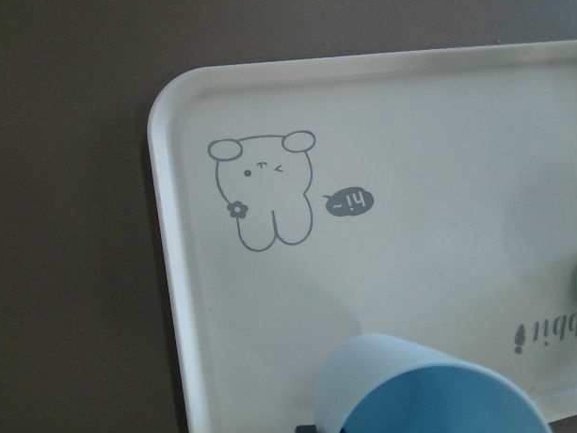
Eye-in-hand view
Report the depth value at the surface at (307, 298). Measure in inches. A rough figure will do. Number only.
9
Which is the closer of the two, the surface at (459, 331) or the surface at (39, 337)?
surface at (39, 337)
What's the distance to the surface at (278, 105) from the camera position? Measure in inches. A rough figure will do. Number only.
10
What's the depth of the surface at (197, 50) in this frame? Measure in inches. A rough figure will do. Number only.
9
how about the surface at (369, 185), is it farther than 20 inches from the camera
Nope
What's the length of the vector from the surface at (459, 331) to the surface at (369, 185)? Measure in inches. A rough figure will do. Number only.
4
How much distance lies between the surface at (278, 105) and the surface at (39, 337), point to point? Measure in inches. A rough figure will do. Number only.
7
